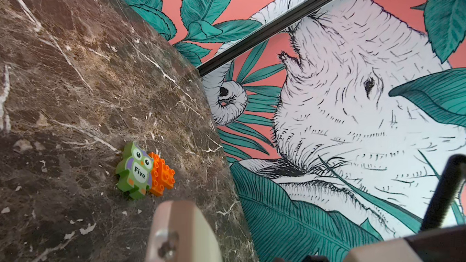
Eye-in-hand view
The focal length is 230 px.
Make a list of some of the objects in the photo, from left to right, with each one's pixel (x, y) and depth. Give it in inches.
1. green owl toy: [134, 171], 12.7 in
2. orange plastic toy: [163, 178], 14.8 in

